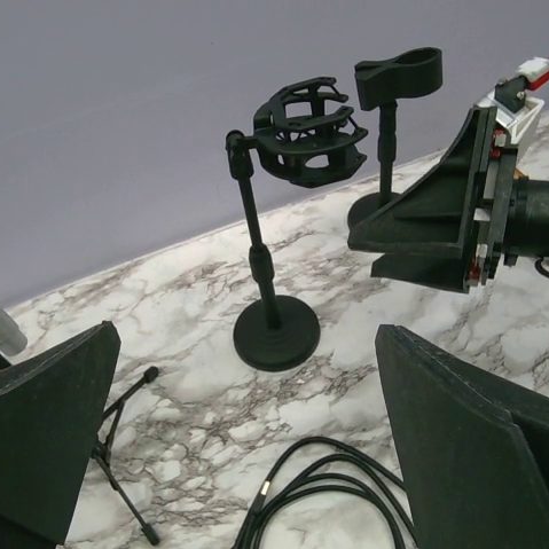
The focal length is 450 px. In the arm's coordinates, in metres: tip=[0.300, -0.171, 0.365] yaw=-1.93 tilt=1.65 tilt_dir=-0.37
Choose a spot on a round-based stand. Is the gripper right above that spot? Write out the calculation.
Round-based stand: at (272, 350)
Going straight down, the gripper lands: below the image
Offset right in the image: about -0.035 m
Offset up in the image: about 0.229 m
Image right, in the arm's axes = (cos(yaw), sin(yaw)) = (cos(-1.93), sin(-1.93)) = (-0.352, -0.936)
Image up, in the arm's axes = (-sin(yaw), cos(yaw)) = (0.936, -0.352)
Move = offset right * image right + offset up * image up = -0.035 * (-0.352, -0.936) + 0.229 * (0.936, -0.352) = (0.227, -0.048) m
New position = tip + move = (0.300, -0.171) + (0.227, -0.048) = (0.527, -0.219) m
Distance to move = sqrt(0.227^2 + (-0.048)^2) = 0.232 m
Lined up (within 0.02 m)? 0.232 >= 0.02, so no
